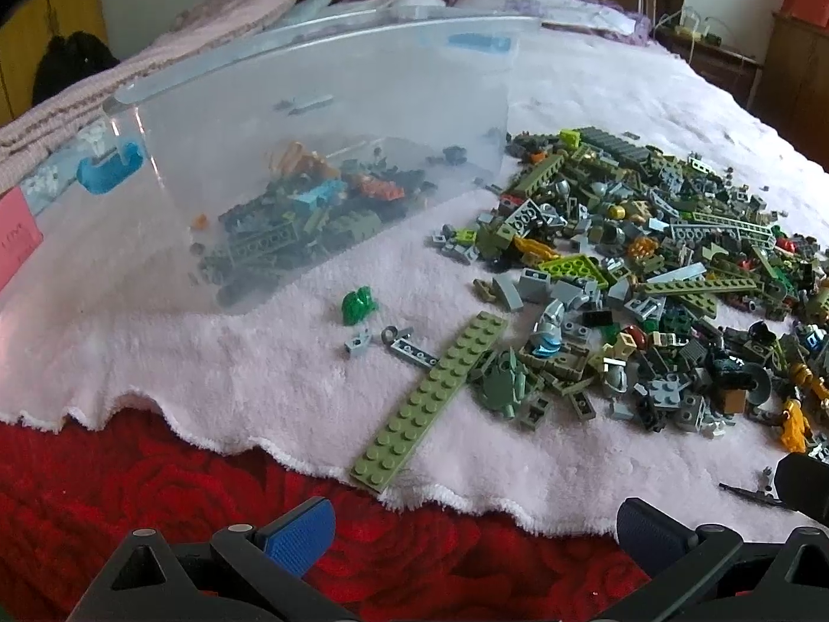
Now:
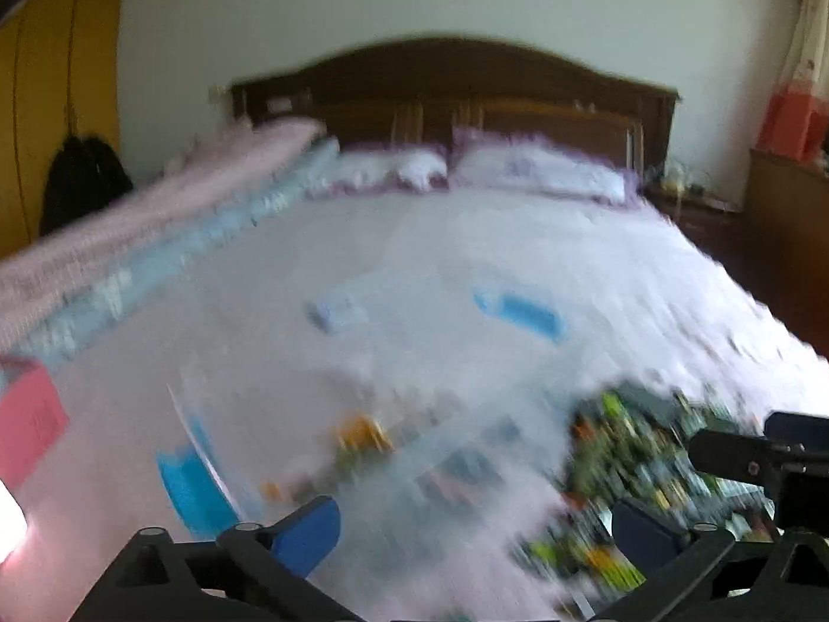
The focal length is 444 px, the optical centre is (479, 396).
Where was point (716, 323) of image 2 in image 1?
[711, 121]
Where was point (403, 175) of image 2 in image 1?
[396, 12]
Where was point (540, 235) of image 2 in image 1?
[532, 49]
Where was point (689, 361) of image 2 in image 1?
[674, 137]
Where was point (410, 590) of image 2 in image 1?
[310, 274]
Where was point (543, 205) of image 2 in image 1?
[541, 33]
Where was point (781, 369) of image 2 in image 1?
[780, 165]
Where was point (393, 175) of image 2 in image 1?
[386, 14]
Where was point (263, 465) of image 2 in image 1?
[200, 206]
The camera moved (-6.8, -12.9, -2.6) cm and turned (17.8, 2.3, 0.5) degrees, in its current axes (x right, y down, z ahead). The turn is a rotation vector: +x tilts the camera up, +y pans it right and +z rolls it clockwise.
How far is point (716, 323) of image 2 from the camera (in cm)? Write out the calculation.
Match in image 1: (711, 121)
Lens distortion: too large to triangulate
Depth ~ 68.5 cm
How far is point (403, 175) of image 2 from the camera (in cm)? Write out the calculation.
Match in image 1: (396, 12)
Lens distortion: too large to triangulate
Depth ~ 140.6 cm
